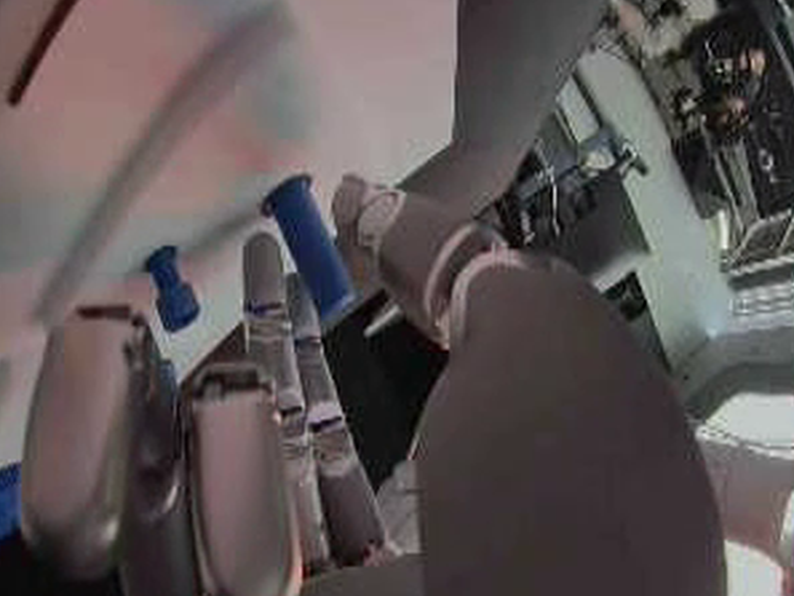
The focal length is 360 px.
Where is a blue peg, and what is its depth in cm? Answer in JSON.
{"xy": [311, 247], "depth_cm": 12.2}
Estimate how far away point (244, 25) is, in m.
0.065
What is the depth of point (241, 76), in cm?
7.7
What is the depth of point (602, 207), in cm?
123.6
